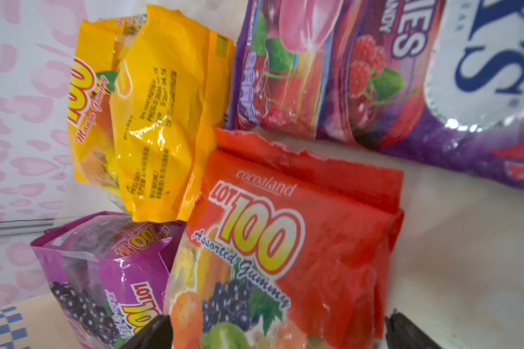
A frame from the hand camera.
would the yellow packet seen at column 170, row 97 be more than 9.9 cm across Nope.
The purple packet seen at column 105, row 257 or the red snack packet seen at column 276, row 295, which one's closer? The red snack packet.
